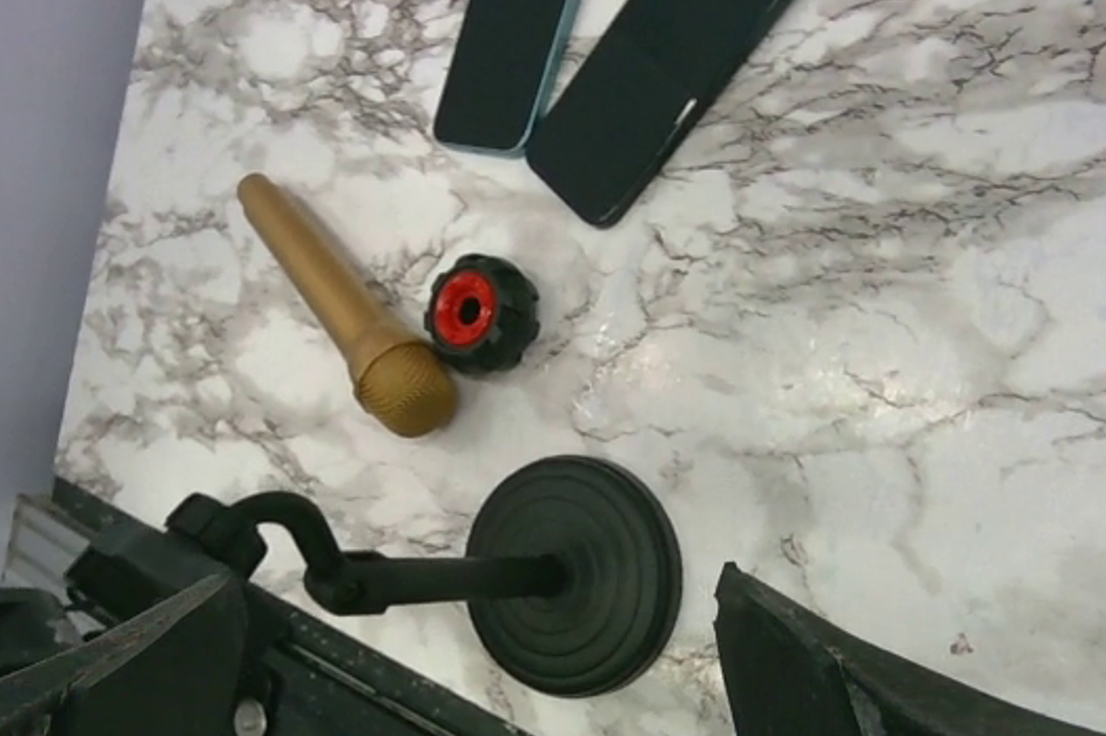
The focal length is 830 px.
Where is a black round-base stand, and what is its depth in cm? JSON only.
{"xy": [582, 512], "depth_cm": 37.3}
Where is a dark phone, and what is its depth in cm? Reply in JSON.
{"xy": [681, 36], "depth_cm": 36.7}
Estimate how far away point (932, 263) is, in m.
0.31
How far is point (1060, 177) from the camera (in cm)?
28.5
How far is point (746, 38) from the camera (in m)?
0.35
